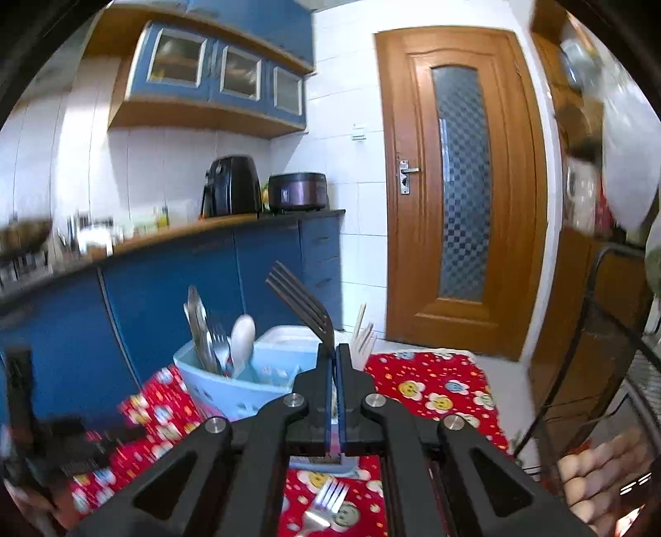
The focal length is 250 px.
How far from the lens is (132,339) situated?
51.2 centimetres

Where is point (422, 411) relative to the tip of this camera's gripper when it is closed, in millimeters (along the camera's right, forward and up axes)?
(128, 184, -140)

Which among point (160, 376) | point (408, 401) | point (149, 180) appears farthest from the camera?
point (149, 180)

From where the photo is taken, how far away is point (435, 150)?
1.058 metres

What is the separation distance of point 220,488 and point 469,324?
1.439 metres

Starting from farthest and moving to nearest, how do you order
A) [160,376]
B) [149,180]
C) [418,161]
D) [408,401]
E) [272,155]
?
[272,155]
[418,161]
[149,180]
[160,376]
[408,401]

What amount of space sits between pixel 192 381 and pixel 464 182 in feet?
4.294

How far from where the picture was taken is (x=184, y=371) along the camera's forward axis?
0.713ft

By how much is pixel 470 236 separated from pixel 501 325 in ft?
1.698

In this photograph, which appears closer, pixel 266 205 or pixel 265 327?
pixel 265 327

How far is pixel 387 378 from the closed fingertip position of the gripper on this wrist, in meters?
0.295

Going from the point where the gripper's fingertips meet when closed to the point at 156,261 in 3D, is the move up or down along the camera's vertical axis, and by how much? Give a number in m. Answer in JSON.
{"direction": "up", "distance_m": 0.105}

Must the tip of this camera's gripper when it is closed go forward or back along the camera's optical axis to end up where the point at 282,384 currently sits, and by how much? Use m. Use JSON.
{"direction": "forward", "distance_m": 0.138}

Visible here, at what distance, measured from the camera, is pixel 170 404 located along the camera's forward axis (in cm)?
32.3

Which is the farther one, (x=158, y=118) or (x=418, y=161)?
(x=418, y=161)

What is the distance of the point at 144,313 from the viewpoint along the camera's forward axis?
54.5 cm

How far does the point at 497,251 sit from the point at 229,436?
1.345 metres

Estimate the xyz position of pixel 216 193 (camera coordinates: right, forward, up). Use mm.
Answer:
(-492, 956, 400)

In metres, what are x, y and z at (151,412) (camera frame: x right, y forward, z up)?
(-0.297, 0.302, -0.206)

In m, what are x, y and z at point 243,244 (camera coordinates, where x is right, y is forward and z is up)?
(-0.307, 0.847, 0.149)

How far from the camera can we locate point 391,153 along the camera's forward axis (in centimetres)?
116.6

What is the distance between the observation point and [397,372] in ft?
1.289

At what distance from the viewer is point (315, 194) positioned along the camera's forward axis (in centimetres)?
122.2

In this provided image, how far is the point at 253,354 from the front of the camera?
10.35 inches

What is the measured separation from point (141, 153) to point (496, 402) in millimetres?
2009

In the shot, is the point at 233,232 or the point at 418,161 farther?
the point at 418,161

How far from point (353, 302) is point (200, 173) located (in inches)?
46.50
